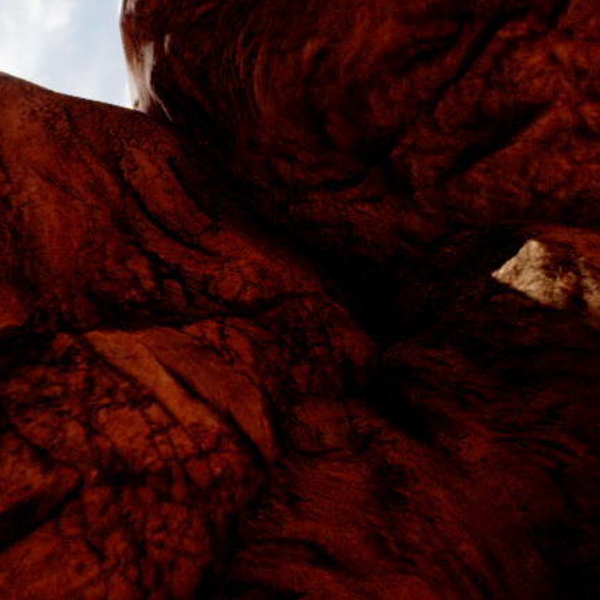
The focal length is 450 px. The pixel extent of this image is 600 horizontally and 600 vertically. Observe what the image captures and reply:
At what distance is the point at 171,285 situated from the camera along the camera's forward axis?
749 cm

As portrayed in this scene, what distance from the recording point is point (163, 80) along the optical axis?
36.4ft

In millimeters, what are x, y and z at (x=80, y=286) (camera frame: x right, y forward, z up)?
(-3329, 6609, 211)

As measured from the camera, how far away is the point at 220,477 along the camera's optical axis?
5.41 metres

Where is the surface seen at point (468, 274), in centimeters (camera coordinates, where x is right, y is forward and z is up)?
(299, 817, 48)

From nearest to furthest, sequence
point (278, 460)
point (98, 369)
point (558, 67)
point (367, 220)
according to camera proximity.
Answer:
1. point (98, 369)
2. point (278, 460)
3. point (558, 67)
4. point (367, 220)

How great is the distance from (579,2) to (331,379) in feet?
22.2

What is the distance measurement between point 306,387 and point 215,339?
1926mm

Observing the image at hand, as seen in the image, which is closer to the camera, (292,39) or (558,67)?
(558,67)

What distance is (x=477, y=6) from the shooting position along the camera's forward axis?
6811mm

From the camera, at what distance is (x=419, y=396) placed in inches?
287

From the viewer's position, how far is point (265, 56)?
9.25 m

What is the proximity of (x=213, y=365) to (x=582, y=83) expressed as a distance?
680 centimetres

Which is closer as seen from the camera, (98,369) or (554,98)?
(98,369)

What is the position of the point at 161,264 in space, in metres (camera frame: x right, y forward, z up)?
(-2.48, 7.86, 0.65)

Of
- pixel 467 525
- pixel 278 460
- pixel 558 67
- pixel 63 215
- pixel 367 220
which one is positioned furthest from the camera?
pixel 367 220

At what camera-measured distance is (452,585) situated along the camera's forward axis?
428 centimetres

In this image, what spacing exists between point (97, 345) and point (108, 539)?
7.81 ft

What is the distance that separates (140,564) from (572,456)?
4.79 m

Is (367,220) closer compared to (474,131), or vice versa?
(474,131)

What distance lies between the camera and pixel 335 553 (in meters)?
4.48

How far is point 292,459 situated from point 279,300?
3.55 metres

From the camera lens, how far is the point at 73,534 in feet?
13.7
